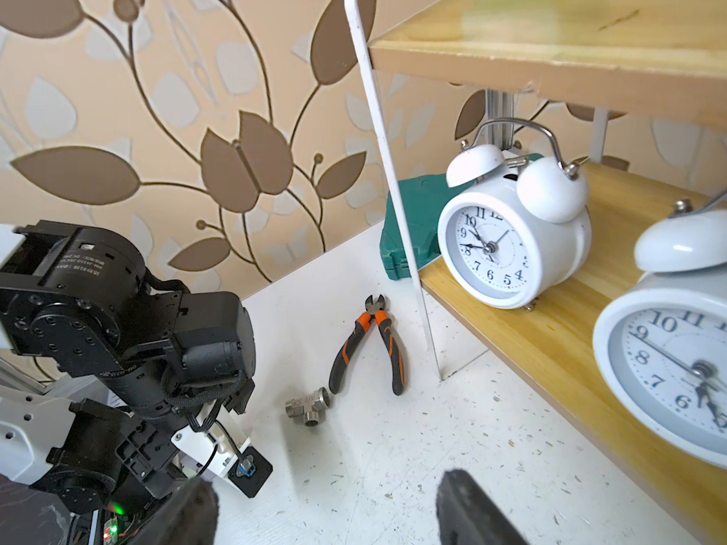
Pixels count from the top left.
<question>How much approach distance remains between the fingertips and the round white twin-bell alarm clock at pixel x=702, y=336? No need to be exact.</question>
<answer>6 cm</answer>
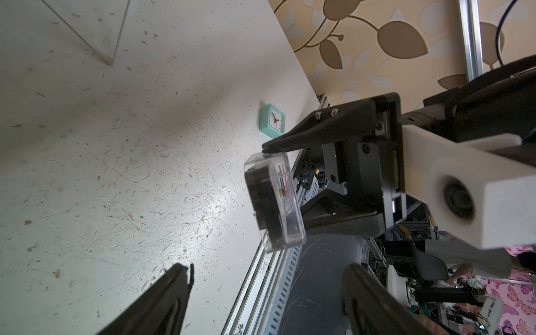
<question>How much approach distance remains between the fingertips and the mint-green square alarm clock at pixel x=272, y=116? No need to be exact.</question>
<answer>37 cm</answer>
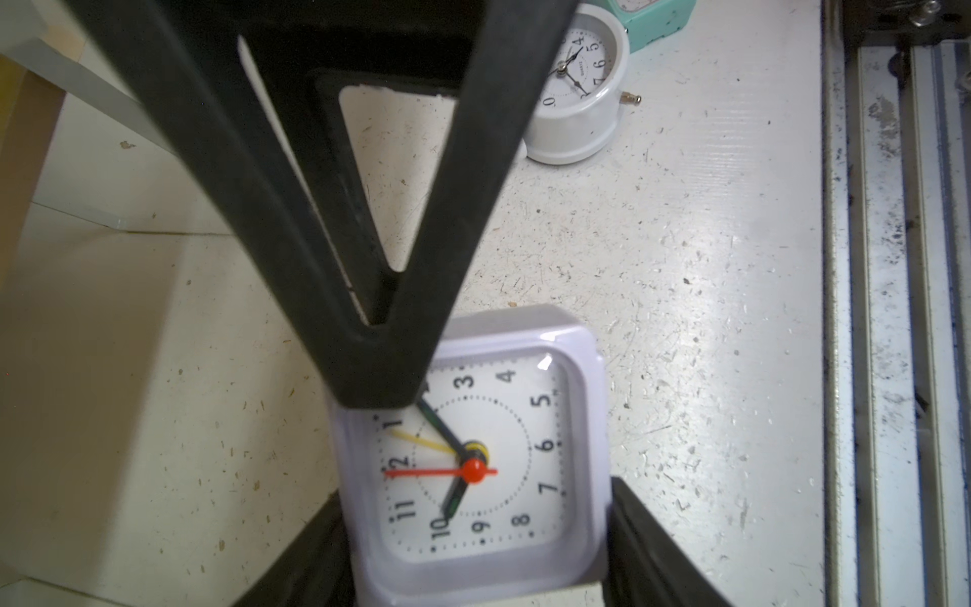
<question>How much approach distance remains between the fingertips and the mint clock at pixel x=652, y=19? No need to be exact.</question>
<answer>23 cm</answer>
